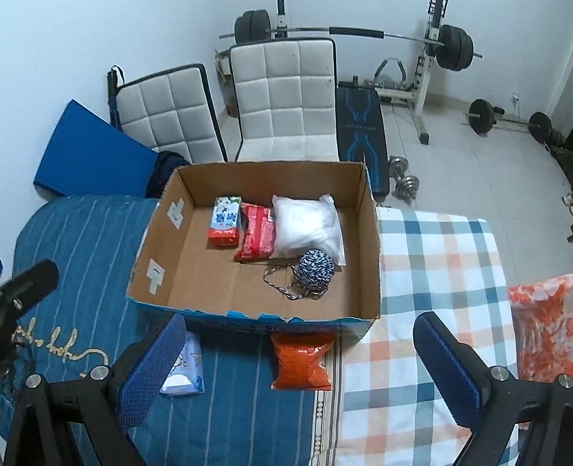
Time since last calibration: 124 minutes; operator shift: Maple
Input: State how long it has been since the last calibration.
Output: It has been 124 minutes since the last calibration.
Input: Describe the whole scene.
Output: An open cardboard box holding a few packs and a dark patterned ball with a cord sits on blue and checked fabric, with more packs lying in front of it. Two dark blue gripper fingers reach in from the bottom corners. Behind are white quilted panels and weightlifting equipment on a tiled floor.
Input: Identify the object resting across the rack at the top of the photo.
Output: It is a barbell loaded with black weight plates.
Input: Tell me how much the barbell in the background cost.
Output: I can't tell what the barbell cost from a photo.
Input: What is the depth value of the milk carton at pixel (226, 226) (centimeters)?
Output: 44.7 cm
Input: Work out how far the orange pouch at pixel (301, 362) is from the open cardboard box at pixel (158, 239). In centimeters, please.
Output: 27.8 cm
